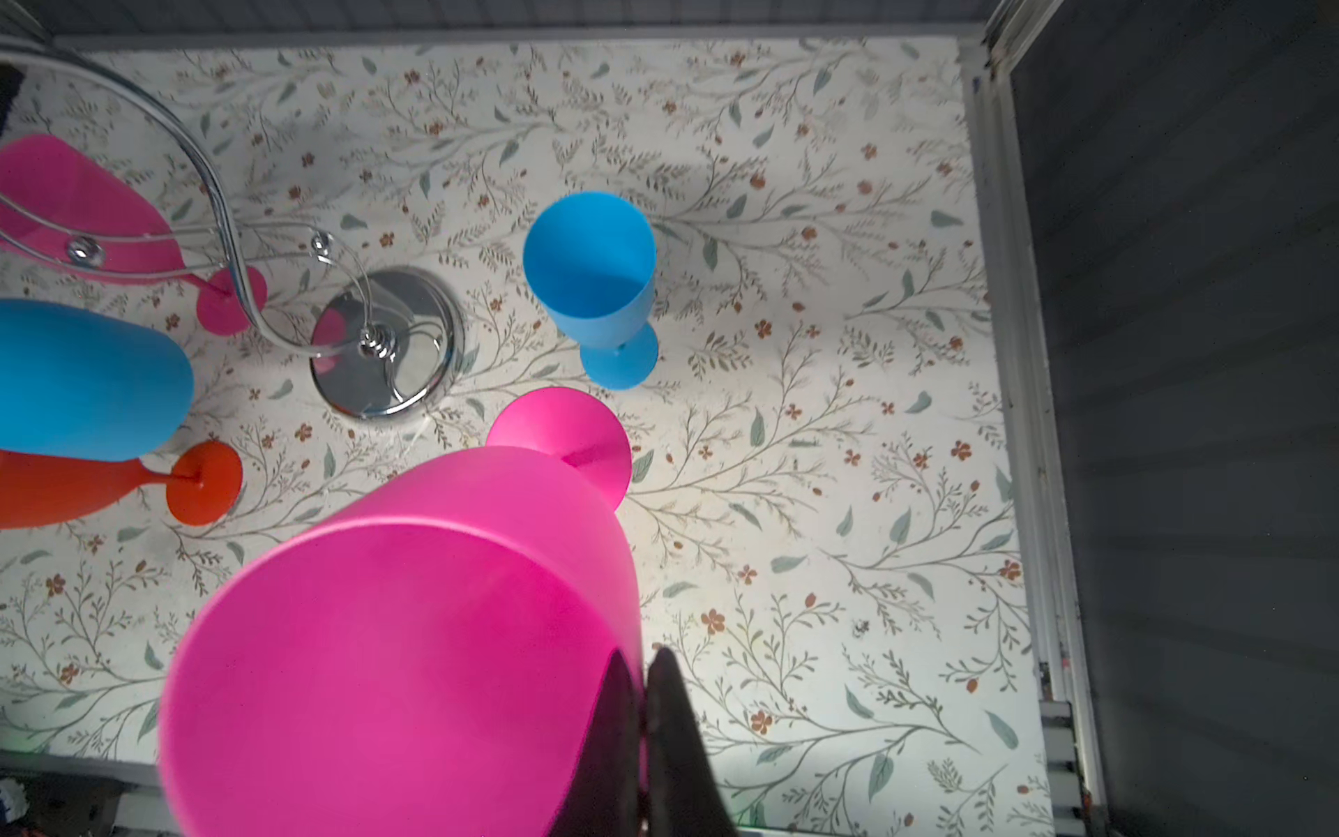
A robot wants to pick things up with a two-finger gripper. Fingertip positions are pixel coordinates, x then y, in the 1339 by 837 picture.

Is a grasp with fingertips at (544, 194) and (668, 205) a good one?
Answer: No

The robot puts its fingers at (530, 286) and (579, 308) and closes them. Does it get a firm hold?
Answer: No

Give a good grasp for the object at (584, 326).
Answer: [[528, 306], [660, 313]]

